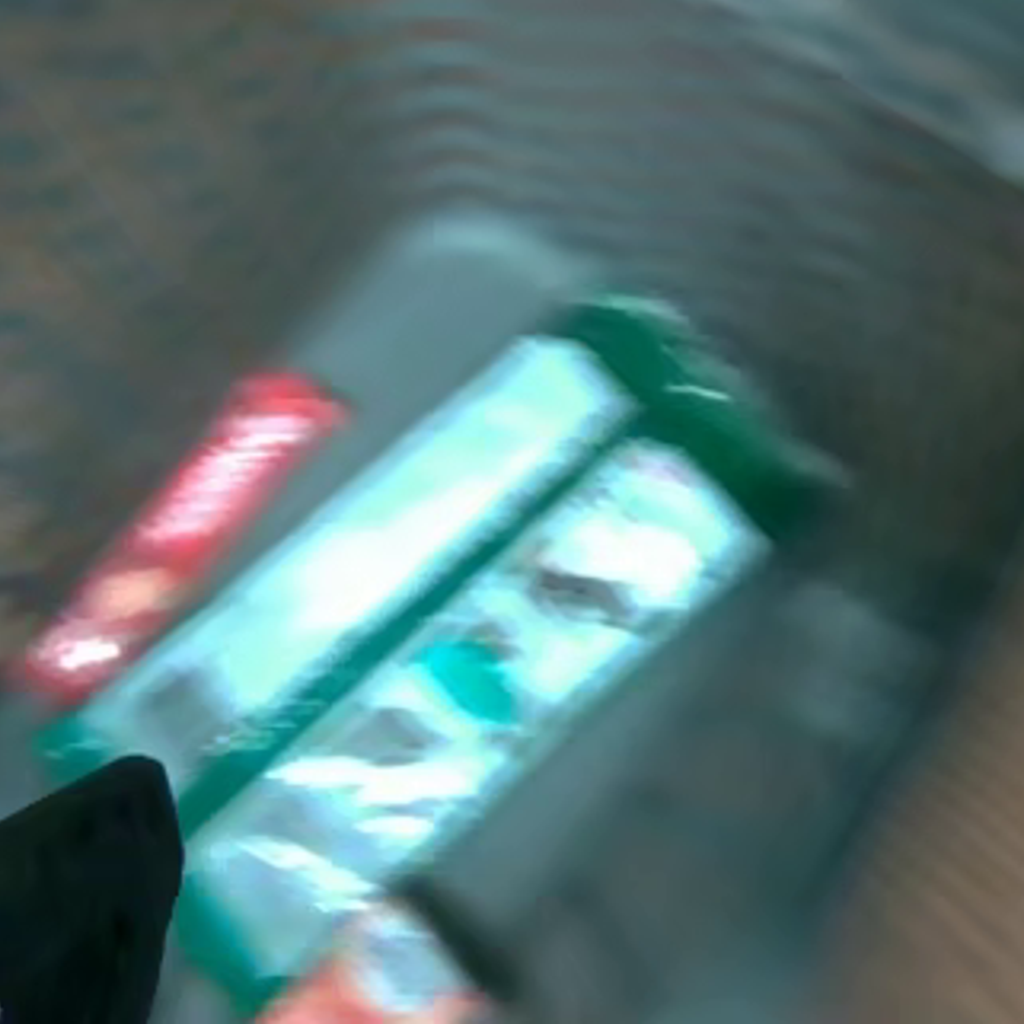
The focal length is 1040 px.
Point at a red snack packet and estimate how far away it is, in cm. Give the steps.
Position in the image: (272, 422)
Opposite edges: (39, 695), (309, 380)
Size in the image = √((309 - 39)² + (695 - 380)²) = 415 px
Actual size ≈ 16.4 cm
Distance from the camera = focal length × actual size / size in the image = 1040 × 16.4 / 415 = 41.1 cm
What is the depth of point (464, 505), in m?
0.44
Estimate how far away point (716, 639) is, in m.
0.43
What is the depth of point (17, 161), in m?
0.29
